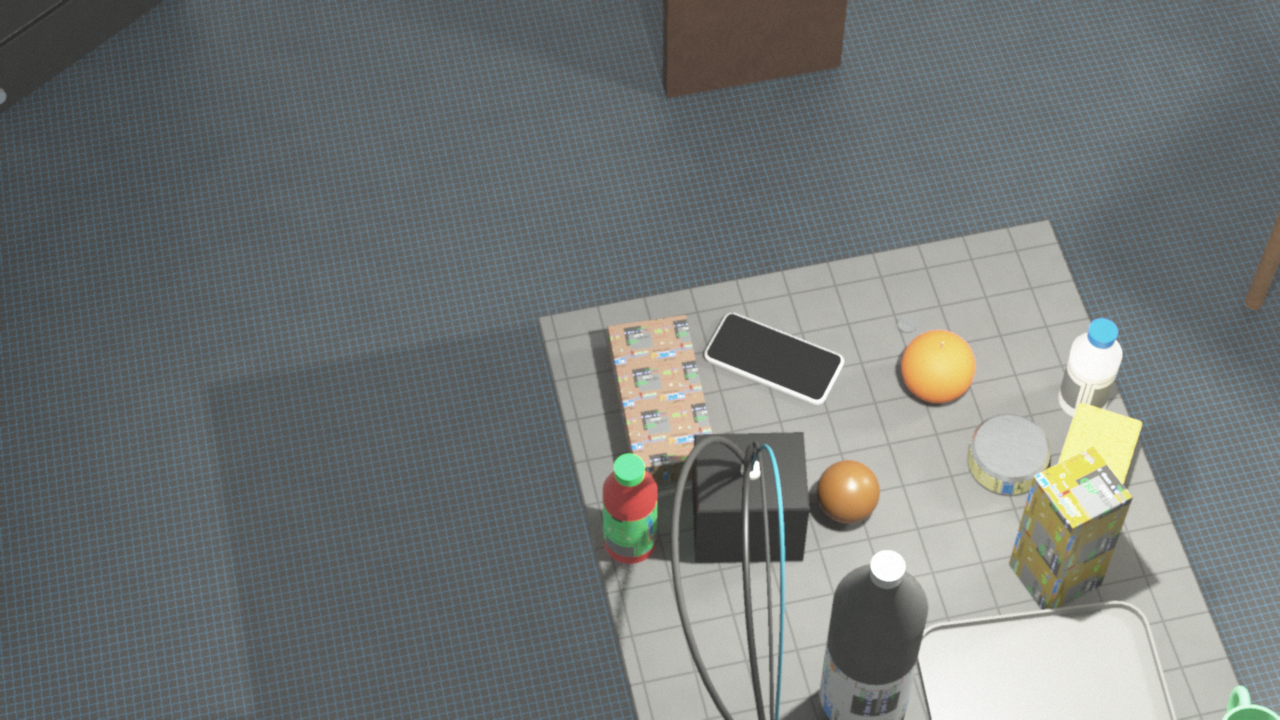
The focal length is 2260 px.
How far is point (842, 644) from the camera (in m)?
2.090
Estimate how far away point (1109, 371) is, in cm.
238.9
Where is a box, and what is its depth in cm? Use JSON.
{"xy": [1069, 529], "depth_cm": 218.9}
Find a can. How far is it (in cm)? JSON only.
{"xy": [1008, 453], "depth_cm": 240.2}
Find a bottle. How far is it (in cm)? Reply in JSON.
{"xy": [872, 642], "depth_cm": 205.8}
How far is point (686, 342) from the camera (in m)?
2.475
